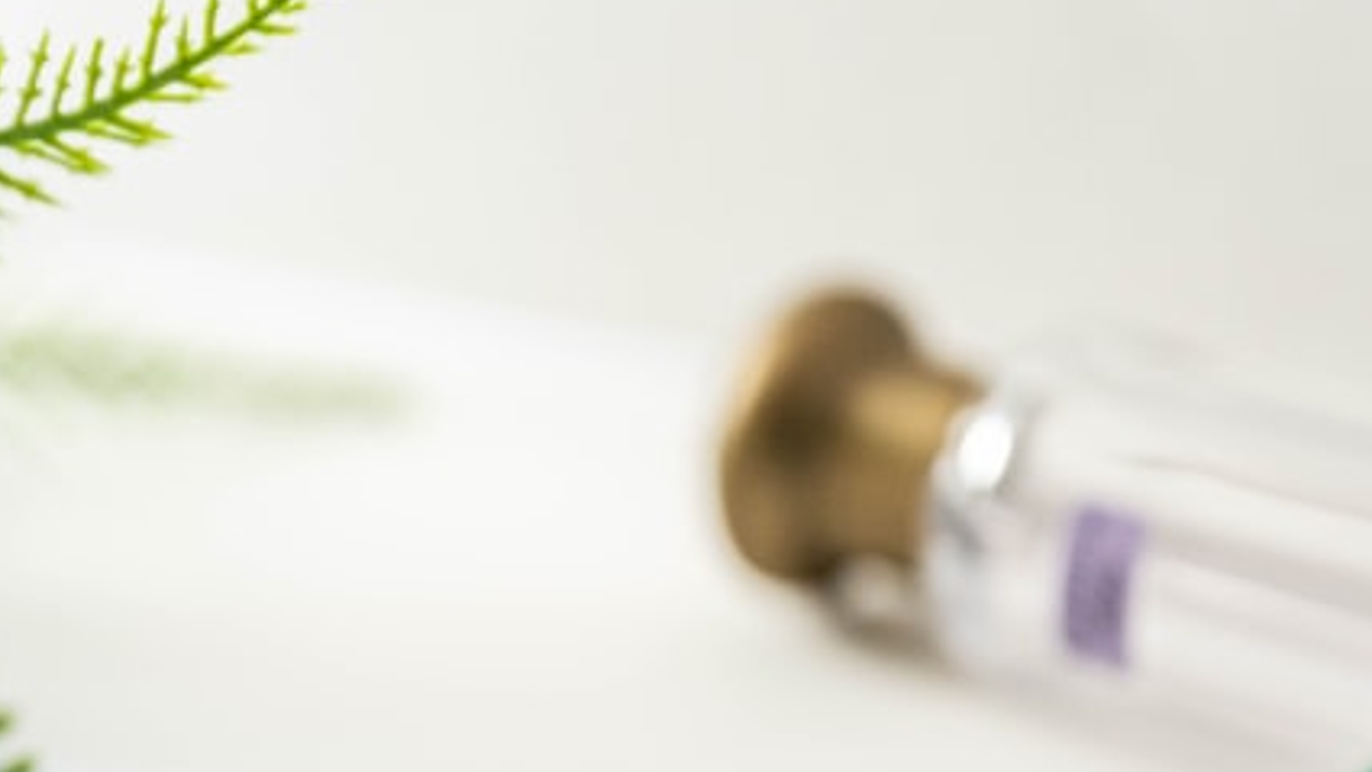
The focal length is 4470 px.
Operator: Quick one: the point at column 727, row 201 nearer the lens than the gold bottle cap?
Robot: No.
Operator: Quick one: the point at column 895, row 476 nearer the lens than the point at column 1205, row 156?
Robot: Yes.
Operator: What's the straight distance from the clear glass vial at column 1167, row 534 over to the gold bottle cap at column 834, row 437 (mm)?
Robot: 32 mm.
